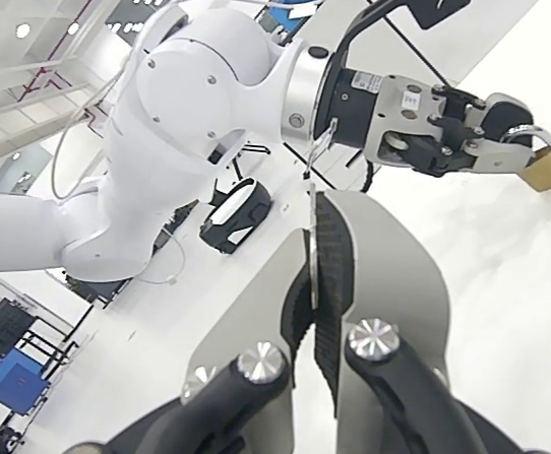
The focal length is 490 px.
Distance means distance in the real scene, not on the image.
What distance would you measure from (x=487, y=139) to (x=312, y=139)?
12.3cm

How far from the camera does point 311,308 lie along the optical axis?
108 millimetres

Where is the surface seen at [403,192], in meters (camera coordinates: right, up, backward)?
(0.163, 0.048, -0.585)

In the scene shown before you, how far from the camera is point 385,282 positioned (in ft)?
0.299

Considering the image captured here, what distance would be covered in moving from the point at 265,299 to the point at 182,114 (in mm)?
288

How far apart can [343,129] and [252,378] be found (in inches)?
11.48

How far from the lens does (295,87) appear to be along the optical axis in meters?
0.336

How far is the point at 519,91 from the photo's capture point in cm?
50.3

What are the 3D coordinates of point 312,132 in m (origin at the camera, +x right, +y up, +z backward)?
(0.031, 0.071, -0.345)

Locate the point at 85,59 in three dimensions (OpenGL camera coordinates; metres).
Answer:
(-2.317, 2.156, -6.092)

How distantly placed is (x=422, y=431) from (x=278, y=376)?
0.023 m

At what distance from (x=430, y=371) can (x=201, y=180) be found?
35.9cm

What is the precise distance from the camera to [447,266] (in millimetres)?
409

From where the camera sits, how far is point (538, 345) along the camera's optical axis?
0.278 m

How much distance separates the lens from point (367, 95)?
1.105 ft

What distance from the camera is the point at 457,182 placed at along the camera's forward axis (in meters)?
0.489

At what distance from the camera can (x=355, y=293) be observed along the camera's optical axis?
92 millimetres
